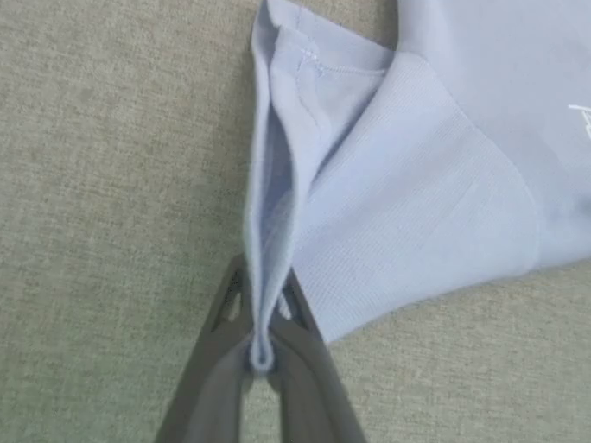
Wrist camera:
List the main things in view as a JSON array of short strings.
["light blue-grey garment", "dark gripper jaws", "greyish-beige woven surface"]
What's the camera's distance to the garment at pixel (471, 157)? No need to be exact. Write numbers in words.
Seven inches.
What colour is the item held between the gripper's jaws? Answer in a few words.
Pale blue-grey
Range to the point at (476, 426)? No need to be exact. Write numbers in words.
Six inches.
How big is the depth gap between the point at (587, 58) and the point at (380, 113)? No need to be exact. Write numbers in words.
Four inches.
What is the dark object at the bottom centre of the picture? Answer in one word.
Gripper
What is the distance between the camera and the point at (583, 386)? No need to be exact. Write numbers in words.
Eight inches.
